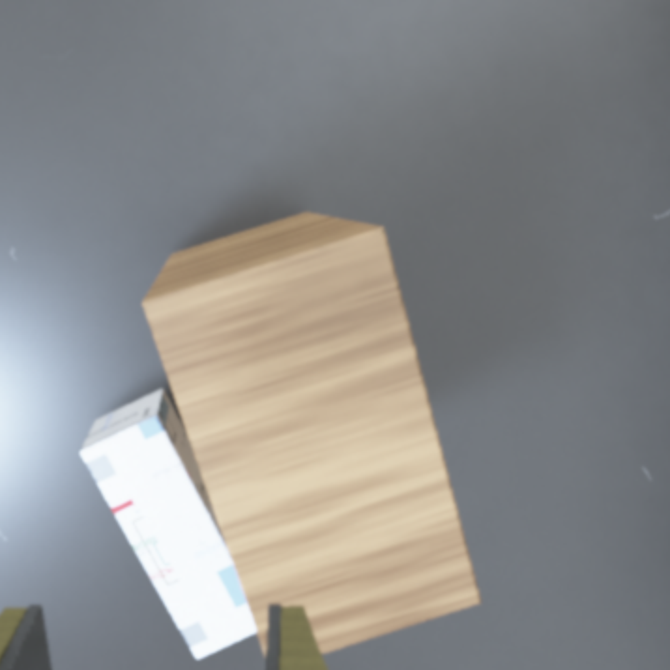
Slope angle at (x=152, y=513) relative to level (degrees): 0 deg
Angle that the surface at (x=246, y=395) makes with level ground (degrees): 0 deg
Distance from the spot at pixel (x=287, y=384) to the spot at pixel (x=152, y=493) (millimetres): 141 mm
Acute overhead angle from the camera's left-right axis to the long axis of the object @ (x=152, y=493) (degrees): 66 deg
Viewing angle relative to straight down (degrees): 14 deg
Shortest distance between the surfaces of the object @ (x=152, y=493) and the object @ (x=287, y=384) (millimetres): 16 mm
